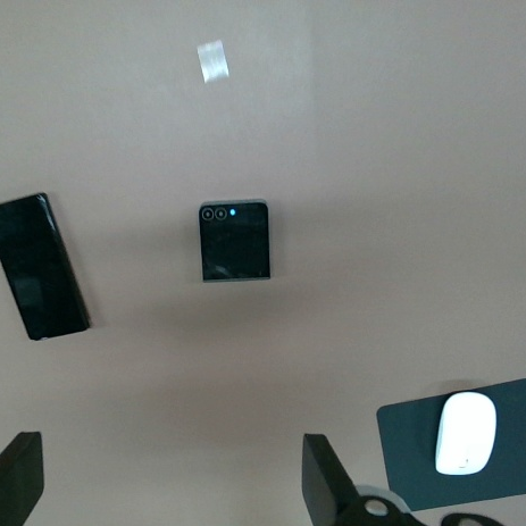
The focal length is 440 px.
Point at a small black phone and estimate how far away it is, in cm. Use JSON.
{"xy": [22, 224], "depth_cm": 46.7}
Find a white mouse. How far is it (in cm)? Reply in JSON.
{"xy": [466, 436], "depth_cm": 49.8}
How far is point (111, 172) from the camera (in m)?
0.452
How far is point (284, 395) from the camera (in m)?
0.518
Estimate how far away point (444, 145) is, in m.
0.427
